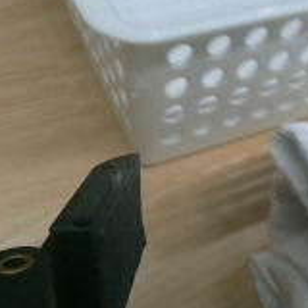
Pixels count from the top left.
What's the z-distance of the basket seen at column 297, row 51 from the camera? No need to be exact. roughly 16 cm
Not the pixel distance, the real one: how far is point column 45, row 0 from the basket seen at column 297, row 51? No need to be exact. roughly 17 cm
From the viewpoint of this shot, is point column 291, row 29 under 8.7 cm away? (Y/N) N
